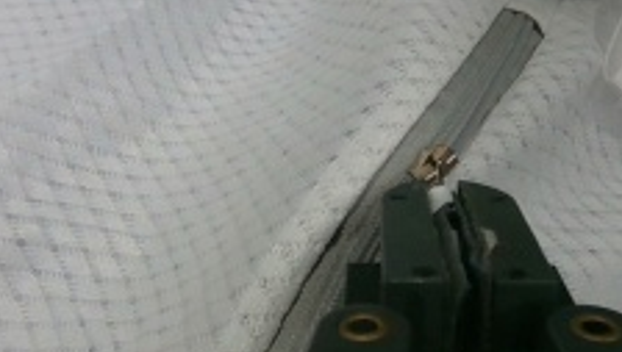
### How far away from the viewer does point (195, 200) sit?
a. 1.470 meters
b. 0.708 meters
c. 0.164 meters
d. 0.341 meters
c

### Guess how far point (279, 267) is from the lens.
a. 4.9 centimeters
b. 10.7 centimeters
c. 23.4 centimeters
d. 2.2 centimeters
b

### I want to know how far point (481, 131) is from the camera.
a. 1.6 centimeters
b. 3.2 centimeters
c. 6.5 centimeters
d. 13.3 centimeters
d

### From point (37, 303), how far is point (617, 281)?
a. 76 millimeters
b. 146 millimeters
b

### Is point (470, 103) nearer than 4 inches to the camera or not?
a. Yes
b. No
b

